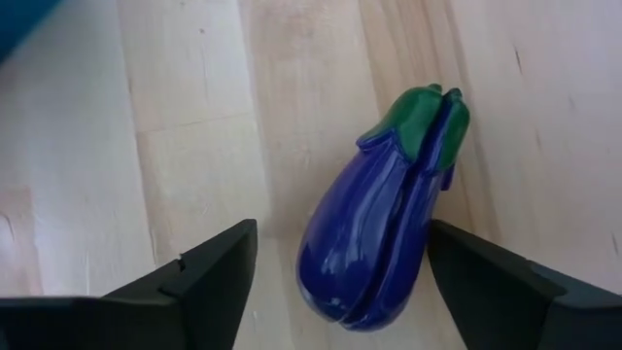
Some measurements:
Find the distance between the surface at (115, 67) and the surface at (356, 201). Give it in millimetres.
114 millimetres.
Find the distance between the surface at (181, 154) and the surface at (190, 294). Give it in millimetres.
81 millimetres.
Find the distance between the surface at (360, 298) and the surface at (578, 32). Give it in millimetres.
141 millimetres.
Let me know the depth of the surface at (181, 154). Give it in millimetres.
129 millimetres.
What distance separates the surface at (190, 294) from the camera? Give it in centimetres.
6.1 centimetres.
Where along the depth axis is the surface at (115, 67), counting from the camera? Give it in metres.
0.130 metres.
